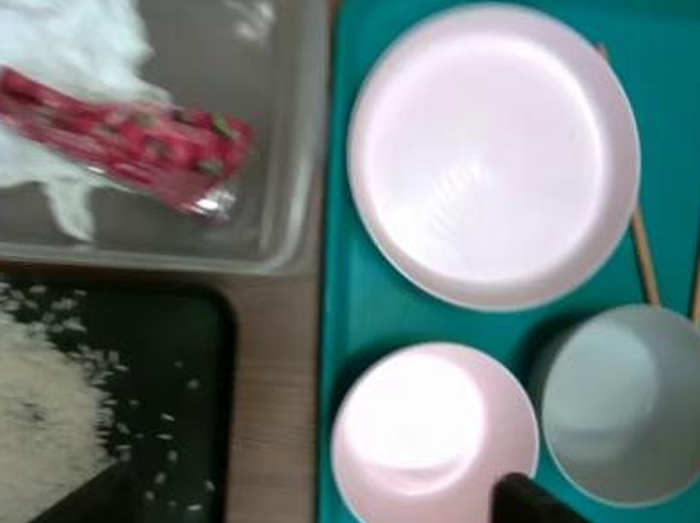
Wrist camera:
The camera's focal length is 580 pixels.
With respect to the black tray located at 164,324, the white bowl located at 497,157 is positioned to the right in the frame.
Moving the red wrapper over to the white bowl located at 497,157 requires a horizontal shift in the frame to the right.
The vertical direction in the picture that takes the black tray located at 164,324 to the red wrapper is up.
